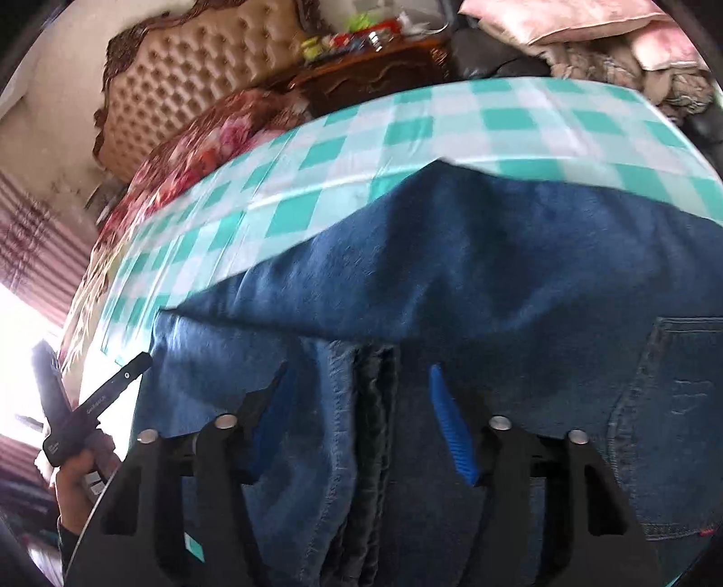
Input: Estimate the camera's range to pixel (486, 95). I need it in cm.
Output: 26.3 cm.
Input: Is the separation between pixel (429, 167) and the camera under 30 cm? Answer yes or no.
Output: Yes.
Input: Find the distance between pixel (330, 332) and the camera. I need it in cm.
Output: 17.1 cm.
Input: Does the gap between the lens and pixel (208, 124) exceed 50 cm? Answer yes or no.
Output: Yes.
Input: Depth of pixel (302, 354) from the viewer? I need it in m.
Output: 0.171 m.
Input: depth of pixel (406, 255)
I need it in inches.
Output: 6.5 in.
